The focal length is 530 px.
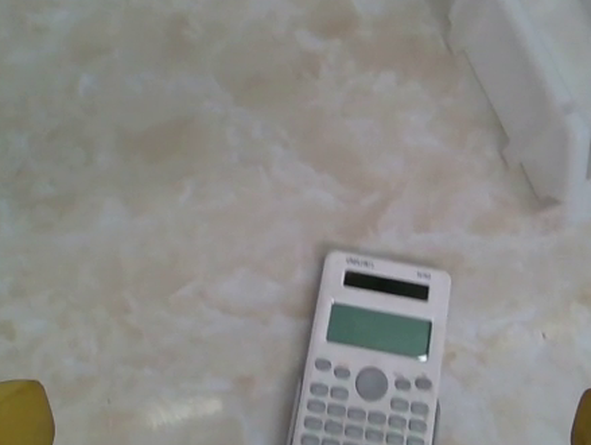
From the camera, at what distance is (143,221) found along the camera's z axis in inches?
13.33

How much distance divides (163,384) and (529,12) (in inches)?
14.00

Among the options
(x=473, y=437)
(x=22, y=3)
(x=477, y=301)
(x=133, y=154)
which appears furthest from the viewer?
(x=22, y=3)

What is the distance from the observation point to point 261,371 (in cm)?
31.6

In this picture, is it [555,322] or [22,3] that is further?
[22,3]

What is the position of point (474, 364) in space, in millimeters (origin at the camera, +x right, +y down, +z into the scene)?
(108, 86, 317)

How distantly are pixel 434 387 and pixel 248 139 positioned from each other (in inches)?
7.58

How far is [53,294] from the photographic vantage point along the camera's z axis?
327 mm

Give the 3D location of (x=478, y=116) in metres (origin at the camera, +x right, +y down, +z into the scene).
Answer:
(0.125, -0.072, 0.358)

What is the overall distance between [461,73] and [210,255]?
21.2 cm

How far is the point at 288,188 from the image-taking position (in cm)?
34.5

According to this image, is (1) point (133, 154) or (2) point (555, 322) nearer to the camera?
(2) point (555, 322)

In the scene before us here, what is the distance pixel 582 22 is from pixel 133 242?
349 millimetres

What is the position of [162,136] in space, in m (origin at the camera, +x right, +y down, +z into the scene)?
(-0.088, -0.057, 0.353)

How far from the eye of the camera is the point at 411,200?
343 mm

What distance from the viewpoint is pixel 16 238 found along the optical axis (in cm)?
33.5

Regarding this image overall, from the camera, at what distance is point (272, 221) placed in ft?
1.112

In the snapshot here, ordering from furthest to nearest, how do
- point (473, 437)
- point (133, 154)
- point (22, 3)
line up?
point (22, 3)
point (133, 154)
point (473, 437)

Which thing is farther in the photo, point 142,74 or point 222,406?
point 142,74

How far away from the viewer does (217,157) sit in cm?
35.0

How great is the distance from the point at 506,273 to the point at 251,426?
18.2 cm

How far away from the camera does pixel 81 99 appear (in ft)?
1.180

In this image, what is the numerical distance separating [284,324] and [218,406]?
6.1 cm
